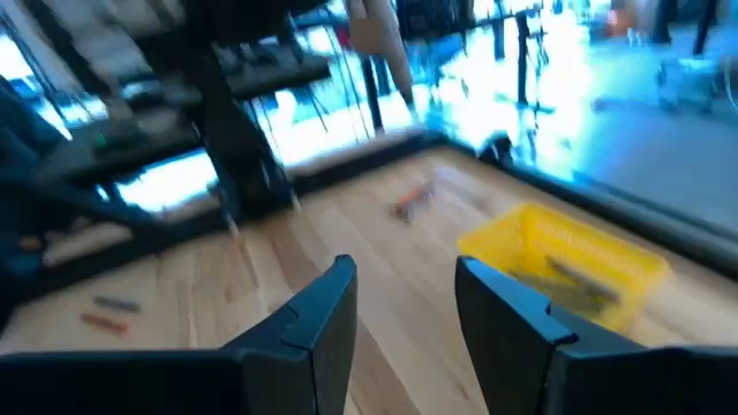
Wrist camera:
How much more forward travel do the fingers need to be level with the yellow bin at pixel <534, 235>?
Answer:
29.5 centimeters
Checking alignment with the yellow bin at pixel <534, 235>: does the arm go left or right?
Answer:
right
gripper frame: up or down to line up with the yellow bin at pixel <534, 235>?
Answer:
down
